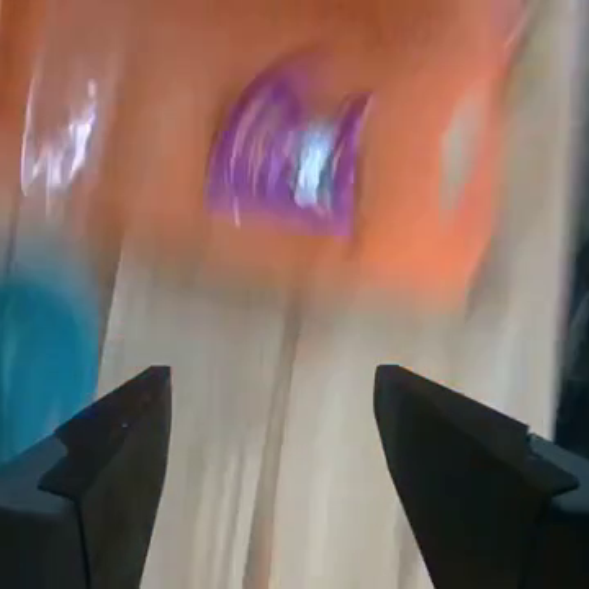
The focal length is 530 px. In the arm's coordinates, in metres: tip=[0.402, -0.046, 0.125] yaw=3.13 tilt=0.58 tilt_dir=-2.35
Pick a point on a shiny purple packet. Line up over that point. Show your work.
Shiny purple packet: at (282, 172)
Going straight down, the gripper lands at: (131, 360)
Error right in the image ≈ 0.068 m
Error up in the image ≈ 0.087 m
Image right, in the arm's axes = (cos(yaw), sin(yaw)) = (cos(3.13), sin(3.13)) = (-1.000, 0.012)
Image up, in the arm's axes = (-sin(yaw), cos(yaw)) = (-0.012, -1.000)
Move = error right × image right + error up × image up = 0.068 × (-1.000, 0.012) + 0.087 × (-0.012, -1.000) = (-0.069, -0.086) m
Target = tip + move = (0.402, -0.046) + (-0.069, -0.086) = (0.333, -0.132) m
Length of the move = √((-0.069)² + (-0.086)²) = 0.110 m
Already lined up (within 0.02 m)? 0.110 ≥ 0.02, so no
